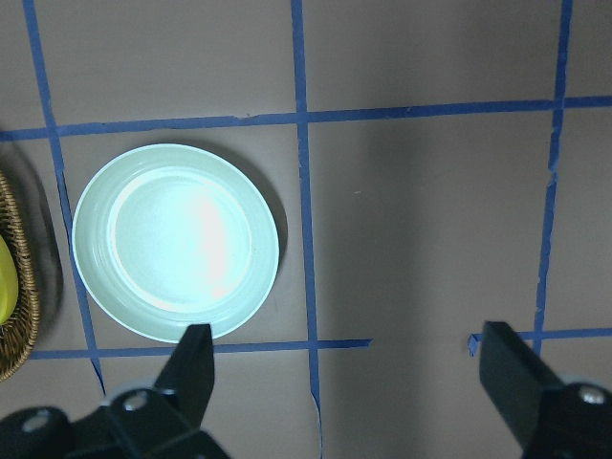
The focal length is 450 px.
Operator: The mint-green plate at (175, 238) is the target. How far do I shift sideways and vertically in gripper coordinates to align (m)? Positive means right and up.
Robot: [-0.156, -0.031]
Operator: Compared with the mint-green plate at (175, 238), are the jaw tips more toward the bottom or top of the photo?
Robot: bottom
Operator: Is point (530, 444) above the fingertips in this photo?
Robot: no
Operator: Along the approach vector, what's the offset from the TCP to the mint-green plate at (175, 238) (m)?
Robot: 0.282
